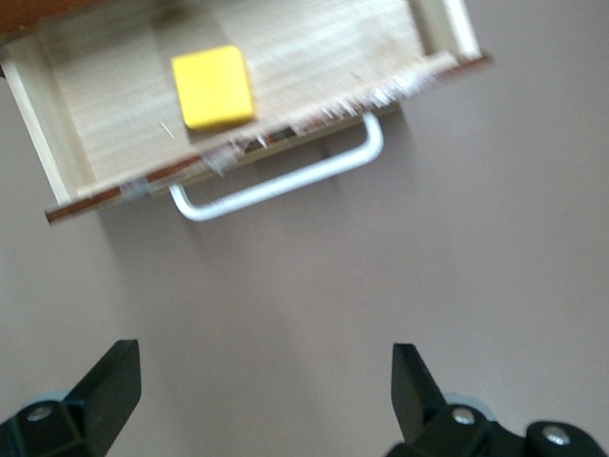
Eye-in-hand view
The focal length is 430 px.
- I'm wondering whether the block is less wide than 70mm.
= yes
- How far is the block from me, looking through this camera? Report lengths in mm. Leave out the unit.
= 311
